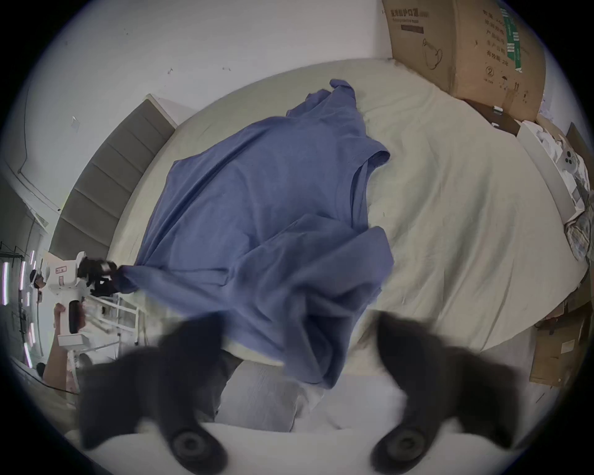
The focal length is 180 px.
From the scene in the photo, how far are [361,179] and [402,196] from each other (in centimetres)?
6.0

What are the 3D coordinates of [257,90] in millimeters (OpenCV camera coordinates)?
(-181, -676, 611)

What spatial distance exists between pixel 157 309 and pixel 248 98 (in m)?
0.812

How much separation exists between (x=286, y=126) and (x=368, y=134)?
0.550ft

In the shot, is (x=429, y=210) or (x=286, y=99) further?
(x=286, y=99)

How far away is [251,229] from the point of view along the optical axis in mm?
246

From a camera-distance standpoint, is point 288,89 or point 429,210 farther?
point 288,89

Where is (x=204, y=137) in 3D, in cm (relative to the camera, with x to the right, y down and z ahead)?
(-33.6, -36.8, 51.8)

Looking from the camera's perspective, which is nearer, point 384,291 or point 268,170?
point 384,291

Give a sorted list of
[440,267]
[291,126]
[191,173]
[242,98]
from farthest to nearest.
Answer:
1. [242,98]
2. [191,173]
3. [291,126]
4. [440,267]

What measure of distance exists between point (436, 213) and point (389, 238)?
3.11 inches

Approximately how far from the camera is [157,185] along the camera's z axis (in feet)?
1.650

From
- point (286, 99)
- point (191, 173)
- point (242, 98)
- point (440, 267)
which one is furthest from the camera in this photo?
point (242, 98)

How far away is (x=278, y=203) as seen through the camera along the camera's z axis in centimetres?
25.0

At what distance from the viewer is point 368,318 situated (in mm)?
165

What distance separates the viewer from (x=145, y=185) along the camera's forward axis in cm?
59.7

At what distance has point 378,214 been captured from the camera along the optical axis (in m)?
0.206

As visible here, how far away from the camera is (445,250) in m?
0.160

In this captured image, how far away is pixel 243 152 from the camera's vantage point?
33.2cm

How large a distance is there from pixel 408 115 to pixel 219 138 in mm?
519

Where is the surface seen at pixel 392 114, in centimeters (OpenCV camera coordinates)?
(20.4, -26.3, 27.9)

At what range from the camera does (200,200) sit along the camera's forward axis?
0.309 meters

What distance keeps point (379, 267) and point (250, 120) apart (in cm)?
52.0
